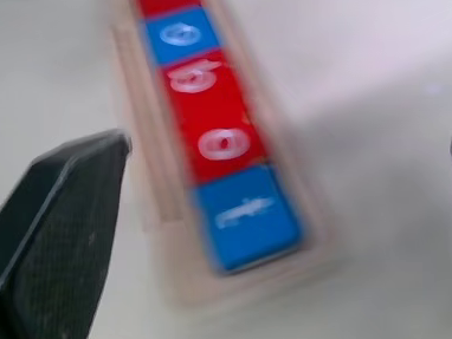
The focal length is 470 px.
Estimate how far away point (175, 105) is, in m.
0.197
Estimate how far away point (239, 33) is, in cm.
22.3
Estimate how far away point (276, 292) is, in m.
0.154
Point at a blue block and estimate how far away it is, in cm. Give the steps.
Position in the image: (252, 225)
Edges: (232, 175), (262, 258)
Span in pixels = sqrt((262 - 232)^2 + (258 - 175)^2) = 88 px
True span: about 3.2 cm
Distance = focal length * true span / span in pixels = 470 * 3.2 / 88 = 17.1 cm
